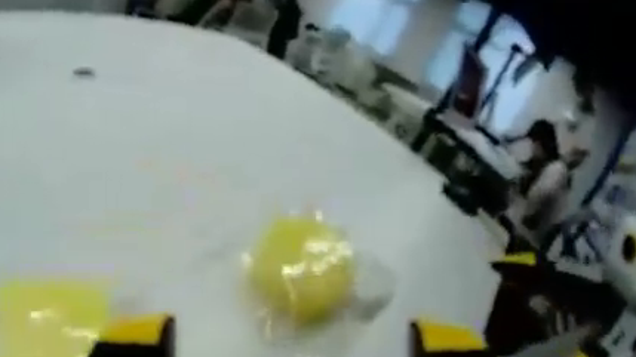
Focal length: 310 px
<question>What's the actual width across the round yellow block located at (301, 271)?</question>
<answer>8 cm</answer>
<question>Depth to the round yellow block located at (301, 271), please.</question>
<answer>It's 20 cm away.</answer>
